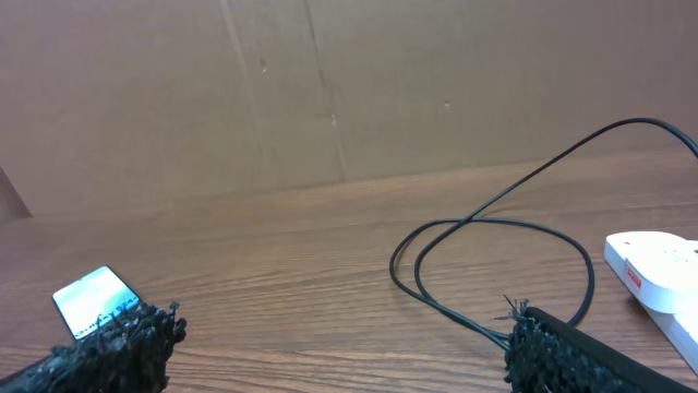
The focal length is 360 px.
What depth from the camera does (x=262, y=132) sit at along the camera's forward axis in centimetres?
65.6

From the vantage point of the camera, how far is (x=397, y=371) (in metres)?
0.287

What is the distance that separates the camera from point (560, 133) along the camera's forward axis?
0.555 metres

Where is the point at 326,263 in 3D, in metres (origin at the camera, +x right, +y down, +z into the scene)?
(-0.024, 0.086, 0.443)

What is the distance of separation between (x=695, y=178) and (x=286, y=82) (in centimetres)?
59.3

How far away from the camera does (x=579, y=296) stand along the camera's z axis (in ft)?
1.038

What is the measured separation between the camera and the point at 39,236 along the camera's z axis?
74.6 centimetres

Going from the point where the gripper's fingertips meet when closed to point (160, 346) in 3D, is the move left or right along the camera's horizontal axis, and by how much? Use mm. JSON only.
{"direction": "left", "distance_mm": 46}

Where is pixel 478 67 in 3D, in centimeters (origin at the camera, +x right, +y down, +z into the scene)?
(20.2, -19.4, 53.7)

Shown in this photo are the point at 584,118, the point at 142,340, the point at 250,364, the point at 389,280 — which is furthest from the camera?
the point at 584,118

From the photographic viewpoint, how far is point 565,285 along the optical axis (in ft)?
1.084

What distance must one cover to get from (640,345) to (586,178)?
0.294 metres

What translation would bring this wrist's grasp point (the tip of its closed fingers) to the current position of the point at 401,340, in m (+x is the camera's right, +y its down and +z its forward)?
(0.050, 0.095, 0.221)

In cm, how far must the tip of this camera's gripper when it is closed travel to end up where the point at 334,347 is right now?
25.2

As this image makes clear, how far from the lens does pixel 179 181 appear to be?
0.741 meters

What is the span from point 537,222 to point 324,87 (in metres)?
0.383

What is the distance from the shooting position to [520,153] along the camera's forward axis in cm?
58.0

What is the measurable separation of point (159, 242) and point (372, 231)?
36.9cm

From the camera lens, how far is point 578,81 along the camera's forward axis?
0.518 meters

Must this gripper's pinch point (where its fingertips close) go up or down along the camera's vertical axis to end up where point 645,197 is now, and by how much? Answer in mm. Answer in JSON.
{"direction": "up", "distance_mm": 32}

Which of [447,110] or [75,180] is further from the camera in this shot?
[75,180]

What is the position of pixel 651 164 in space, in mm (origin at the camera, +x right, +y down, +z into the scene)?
(430, -43, 492)

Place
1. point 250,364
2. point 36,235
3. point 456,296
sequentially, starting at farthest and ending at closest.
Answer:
point 36,235, point 456,296, point 250,364

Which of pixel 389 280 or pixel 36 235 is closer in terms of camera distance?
pixel 389 280

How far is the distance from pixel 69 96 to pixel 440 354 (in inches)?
32.39

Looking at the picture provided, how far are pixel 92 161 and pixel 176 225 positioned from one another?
298 millimetres

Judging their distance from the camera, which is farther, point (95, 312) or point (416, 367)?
point (95, 312)
